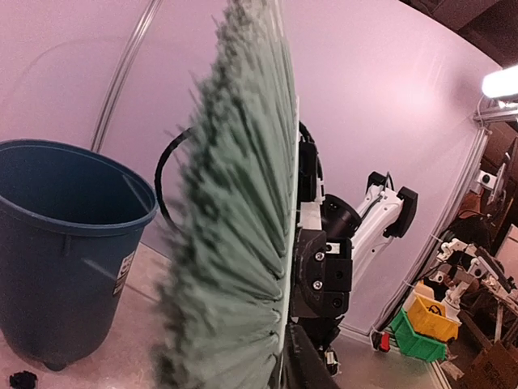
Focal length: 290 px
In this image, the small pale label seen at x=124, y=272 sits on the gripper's left.
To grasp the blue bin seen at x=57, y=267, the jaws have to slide left.
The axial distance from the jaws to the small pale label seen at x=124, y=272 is 18.2 cm.
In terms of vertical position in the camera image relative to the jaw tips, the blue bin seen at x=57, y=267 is further up.
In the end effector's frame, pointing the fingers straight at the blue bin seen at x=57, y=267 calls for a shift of 19.9 cm left and 7.6 cm down.
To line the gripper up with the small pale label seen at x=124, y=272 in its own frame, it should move 16.8 cm left and 13.9 cm down.
